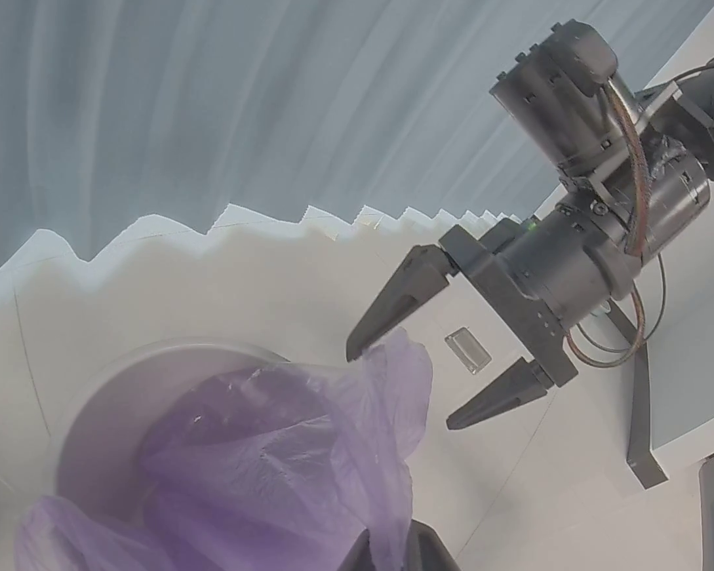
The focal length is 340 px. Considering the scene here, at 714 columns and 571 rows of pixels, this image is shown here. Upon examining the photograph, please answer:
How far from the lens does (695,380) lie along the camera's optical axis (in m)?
0.87

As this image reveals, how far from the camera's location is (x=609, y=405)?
3.308 feet

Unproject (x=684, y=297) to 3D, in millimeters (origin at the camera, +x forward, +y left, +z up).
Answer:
(1384, -1791, 25)

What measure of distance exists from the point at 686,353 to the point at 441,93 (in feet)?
4.90

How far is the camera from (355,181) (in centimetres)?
87.0

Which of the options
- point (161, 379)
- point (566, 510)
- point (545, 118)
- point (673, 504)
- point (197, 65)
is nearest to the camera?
point (545, 118)

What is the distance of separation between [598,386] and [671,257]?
1012mm

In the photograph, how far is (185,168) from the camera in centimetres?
56.8

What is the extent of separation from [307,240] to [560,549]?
919mm

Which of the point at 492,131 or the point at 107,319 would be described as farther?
the point at 492,131

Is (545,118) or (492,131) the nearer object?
(545,118)

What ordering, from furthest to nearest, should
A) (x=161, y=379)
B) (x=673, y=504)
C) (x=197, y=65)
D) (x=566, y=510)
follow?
(x=673, y=504)
(x=566, y=510)
(x=197, y=65)
(x=161, y=379)

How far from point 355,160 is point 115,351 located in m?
0.64

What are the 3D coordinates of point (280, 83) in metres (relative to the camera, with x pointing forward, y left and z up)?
(0.569, 0.137, 0.359)

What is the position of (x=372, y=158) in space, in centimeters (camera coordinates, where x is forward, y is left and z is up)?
(83.0, -3.3, 31.3)

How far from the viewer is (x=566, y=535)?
52.2 cm

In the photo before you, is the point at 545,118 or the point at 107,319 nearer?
the point at 545,118

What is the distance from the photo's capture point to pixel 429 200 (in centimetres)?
116.1

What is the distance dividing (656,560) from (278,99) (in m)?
1.52

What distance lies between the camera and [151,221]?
611 mm

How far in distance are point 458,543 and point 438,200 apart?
1058 millimetres

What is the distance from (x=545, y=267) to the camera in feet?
0.60

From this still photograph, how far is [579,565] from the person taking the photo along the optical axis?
473 mm
